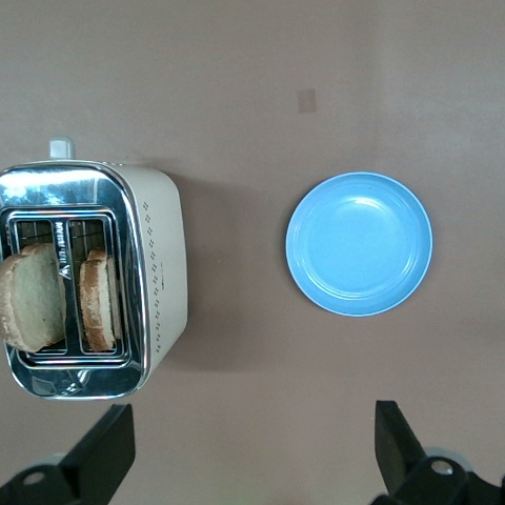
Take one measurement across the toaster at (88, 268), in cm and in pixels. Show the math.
Physical size ≈ 24.9 cm
Edges: (78, 160), (100, 398)
Apparent size = sqrt((100 - 78)^2 + (398 - 160)^2) = 239 px
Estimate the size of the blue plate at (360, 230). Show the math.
Physical size ≈ 20.0 cm
Edges: (286, 244), (431, 244)
Apparent size = 431 - 286 = 145 px
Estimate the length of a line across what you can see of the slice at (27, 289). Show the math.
Physical size ≈ 10.2 cm
Edges: (27, 248), (29, 352)
Apparent size = sqrt((29 - 27)^2 + (352 - 248)^2) = 104 px
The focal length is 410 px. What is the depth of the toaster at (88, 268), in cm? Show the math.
Depth = focal length * physical size / apparent size = 410 * 24.9 / 239 = 42.7 cm
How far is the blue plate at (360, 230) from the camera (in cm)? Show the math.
Depth = focal length * physical size / apparent size = 410 * 20.0 / 145 = 56.6 cm
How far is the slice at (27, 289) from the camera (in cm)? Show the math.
Depth = focal length * physical size / apparent size = 410 * 10.2 / 104 = 40.2 cm
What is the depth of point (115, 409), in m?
0.14
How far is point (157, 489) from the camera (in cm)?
65.5
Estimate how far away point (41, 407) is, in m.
0.63
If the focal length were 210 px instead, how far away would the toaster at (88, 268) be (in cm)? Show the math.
Depth = focal length * physical size / apparent size = 210 * 24.9 / 239 = 21.9 cm
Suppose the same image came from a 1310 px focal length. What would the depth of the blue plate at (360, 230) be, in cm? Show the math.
Depth = focal length * physical size / apparent size = 1310 * 20.0 / 145 = 180.7 cm
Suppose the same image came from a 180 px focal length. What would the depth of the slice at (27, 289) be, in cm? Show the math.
Depth = focal length * physical size / apparent size = 180 * 10.2 / 104 = 17.7 cm
